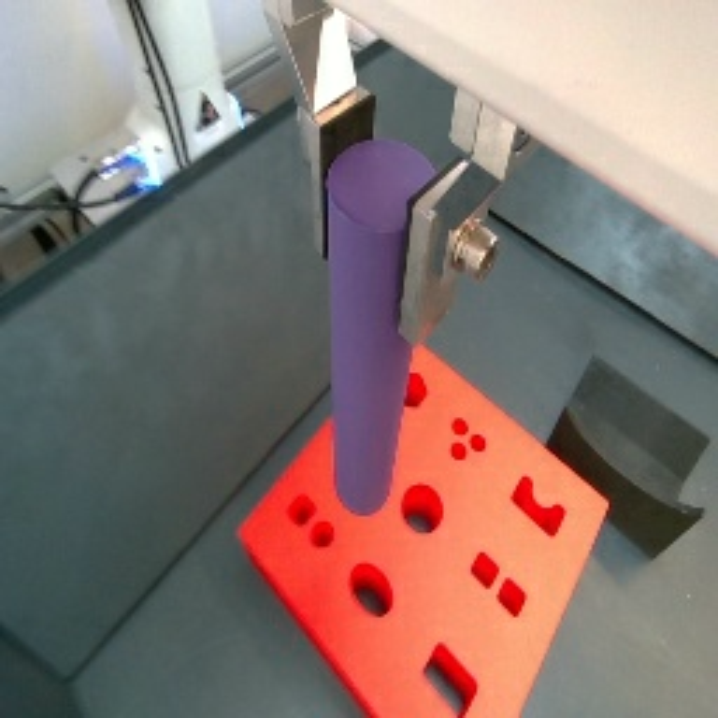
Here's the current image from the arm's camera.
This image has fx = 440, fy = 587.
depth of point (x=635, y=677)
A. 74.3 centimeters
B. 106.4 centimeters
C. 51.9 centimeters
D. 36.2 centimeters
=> D. 36.2 centimeters
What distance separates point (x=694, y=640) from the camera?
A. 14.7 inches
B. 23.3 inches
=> A. 14.7 inches
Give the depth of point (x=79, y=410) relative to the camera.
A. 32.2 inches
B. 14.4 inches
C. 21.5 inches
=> B. 14.4 inches
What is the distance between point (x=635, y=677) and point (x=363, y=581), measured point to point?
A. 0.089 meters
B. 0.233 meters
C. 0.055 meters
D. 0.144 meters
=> B. 0.233 meters
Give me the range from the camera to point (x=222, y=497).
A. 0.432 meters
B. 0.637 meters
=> A. 0.432 meters
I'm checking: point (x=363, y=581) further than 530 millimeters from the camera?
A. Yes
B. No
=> B. No
